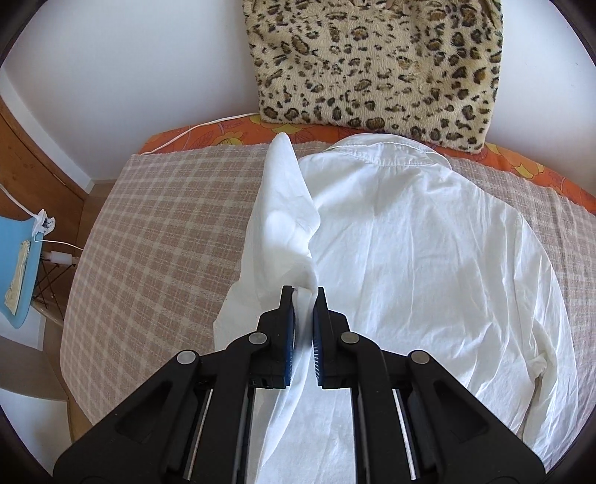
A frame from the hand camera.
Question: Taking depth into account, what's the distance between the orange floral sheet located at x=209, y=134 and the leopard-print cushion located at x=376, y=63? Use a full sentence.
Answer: In the real scene, the orange floral sheet located at x=209, y=134 and the leopard-print cushion located at x=376, y=63 are separated by 31.3 centimetres, point to point.

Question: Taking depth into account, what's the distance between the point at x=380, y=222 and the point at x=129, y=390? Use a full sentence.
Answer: In the real scene, the point at x=380, y=222 and the point at x=129, y=390 are separated by 37.1 centimetres, point to point.

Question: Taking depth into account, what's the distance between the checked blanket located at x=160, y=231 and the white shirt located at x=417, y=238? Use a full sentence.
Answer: In the real scene, the checked blanket located at x=160, y=231 and the white shirt located at x=417, y=238 are separated by 32.7 centimetres, point to point.

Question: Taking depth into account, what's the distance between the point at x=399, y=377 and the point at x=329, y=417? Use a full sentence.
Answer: In the real scene, the point at x=399, y=377 and the point at x=329, y=417 are separated by 12.8 centimetres, point to point.

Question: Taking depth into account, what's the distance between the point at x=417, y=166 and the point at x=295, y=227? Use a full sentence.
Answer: In the real scene, the point at x=417, y=166 and the point at x=295, y=227 are separated by 17.6 centimetres, point to point.

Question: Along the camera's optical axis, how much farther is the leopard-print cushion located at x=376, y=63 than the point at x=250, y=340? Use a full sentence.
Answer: Taking the point at x=250, y=340 as the reference, the leopard-print cushion located at x=376, y=63 is farther away by 15.3 centimetres.

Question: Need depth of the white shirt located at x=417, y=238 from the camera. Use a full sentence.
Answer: The white shirt located at x=417, y=238 is at a depth of 20.3 centimetres.

